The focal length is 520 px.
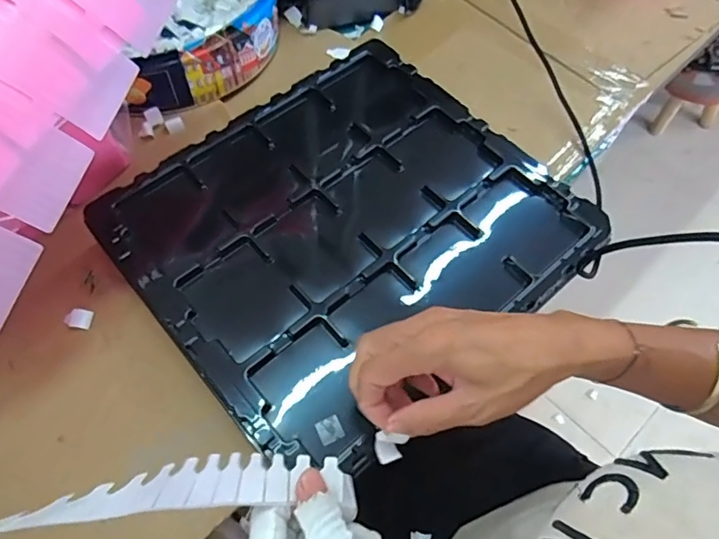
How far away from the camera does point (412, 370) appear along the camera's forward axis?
0.329 metres

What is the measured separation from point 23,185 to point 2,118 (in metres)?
0.047

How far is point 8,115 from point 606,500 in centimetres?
45.0

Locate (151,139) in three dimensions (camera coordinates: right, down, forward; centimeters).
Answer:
(-23.4, -14.6, 58.1)

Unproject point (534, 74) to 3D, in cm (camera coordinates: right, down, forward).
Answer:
(21.2, -23.7, 65.2)

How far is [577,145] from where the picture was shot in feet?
1.979

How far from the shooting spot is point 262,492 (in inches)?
12.41

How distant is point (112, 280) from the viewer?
1.643 ft

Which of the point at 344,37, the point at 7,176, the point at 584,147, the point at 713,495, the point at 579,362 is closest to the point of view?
the point at 713,495

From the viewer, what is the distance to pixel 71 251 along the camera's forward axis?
0.515 m

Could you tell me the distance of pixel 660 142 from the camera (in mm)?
1534

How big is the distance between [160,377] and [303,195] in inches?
8.45

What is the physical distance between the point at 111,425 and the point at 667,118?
170.0 centimetres

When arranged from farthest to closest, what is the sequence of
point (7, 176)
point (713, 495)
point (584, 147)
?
point (584, 147)
point (7, 176)
point (713, 495)

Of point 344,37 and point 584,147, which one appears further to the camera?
point 344,37

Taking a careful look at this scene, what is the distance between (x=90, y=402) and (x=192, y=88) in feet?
1.148

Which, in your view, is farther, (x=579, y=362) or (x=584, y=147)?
(x=584, y=147)

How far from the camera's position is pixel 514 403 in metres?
0.321

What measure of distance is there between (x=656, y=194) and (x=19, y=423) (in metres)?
1.443

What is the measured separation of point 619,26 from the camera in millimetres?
675

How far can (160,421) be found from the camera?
45.3cm

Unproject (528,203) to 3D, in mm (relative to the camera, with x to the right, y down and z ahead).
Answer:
(170, -65, 536)

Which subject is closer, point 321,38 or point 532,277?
point 532,277
